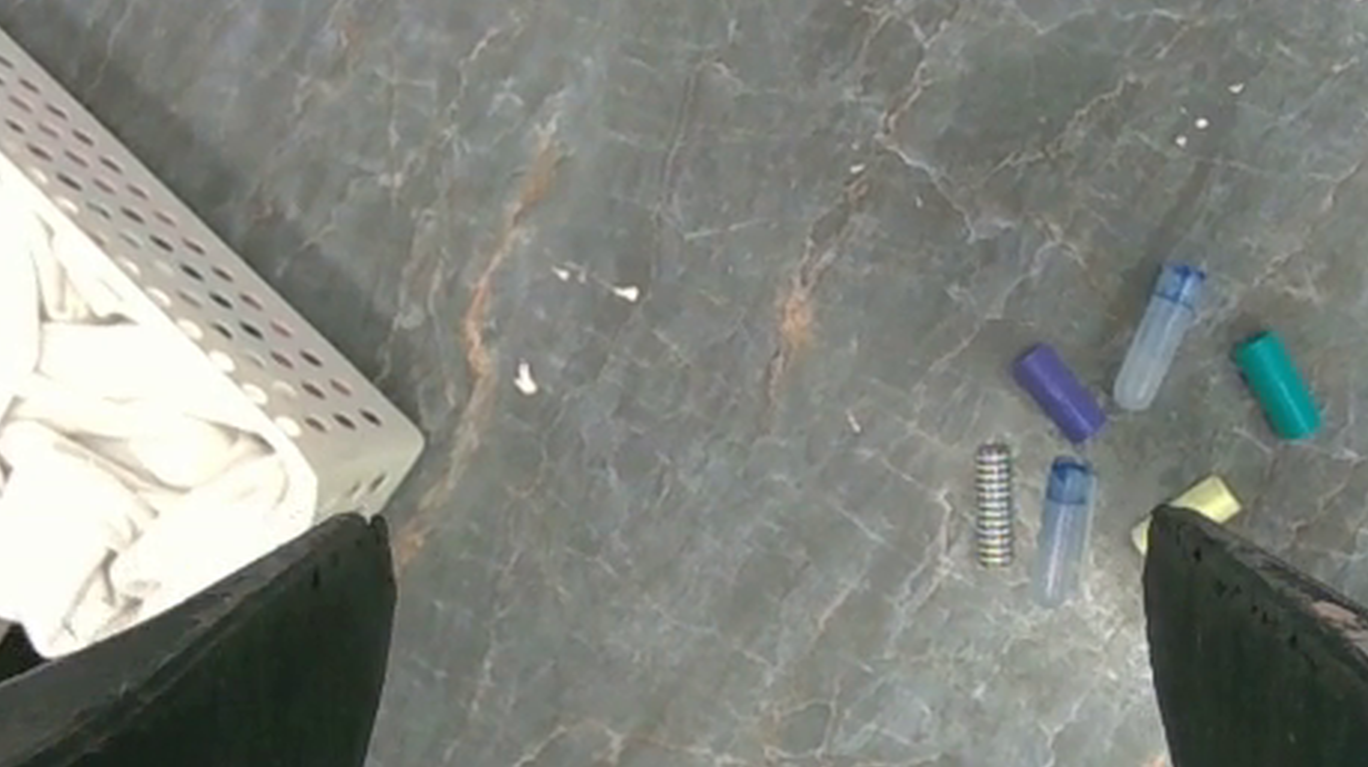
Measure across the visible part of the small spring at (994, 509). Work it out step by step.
Physical size: about 3.8 cm
Opposite edges: (994, 443), (994, 568)
Size in the image = 568 - 443 = 125 px
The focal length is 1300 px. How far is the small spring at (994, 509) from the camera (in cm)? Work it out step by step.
Depth = focal length * physical size / size in the image = 1300 * 3.8 / 125 = 39.5 cm
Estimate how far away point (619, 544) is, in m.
0.43
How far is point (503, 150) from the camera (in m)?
0.43
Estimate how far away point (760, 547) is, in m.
0.42
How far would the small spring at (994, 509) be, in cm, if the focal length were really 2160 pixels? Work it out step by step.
Depth = focal length * physical size / size in the image = 2160 * 3.8 / 125 = 65.7 cm
